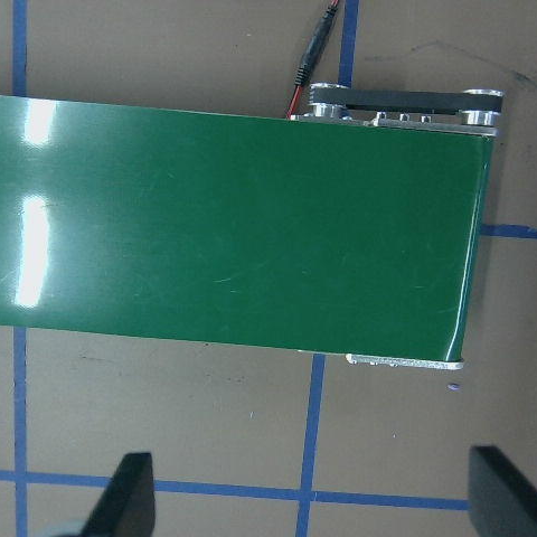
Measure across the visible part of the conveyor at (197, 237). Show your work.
Real size: about 15.0 cm
Edges: (193, 340), (204, 113)
Apparent size = sqrt((204 - 193)^2 + (340 - 113)^2) = 227 px
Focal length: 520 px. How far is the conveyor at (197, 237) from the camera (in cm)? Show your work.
Distance from the camera = focal length * real size / apparent size = 520 * 15.0 / 227 = 34.4 cm
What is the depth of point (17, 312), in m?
0.353
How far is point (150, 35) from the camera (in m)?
0.382
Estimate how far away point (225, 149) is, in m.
0.332
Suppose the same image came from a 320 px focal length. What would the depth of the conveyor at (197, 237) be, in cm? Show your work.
Distance from the camera = focal length * real size / apparent size = 320 * 15.0 / 227 = 21.1 cm
